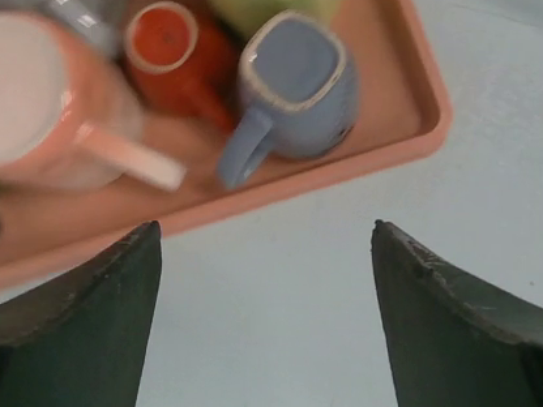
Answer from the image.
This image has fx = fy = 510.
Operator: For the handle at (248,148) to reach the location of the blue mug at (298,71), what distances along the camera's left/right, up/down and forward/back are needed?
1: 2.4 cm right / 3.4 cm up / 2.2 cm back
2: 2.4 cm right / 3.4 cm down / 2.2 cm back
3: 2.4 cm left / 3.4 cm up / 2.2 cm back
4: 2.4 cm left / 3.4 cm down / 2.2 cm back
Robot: 1
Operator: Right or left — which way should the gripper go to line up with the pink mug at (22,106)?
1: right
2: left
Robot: 2
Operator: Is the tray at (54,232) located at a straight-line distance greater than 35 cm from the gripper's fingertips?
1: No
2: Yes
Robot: 1
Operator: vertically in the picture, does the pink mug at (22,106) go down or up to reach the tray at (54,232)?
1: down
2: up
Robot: 1
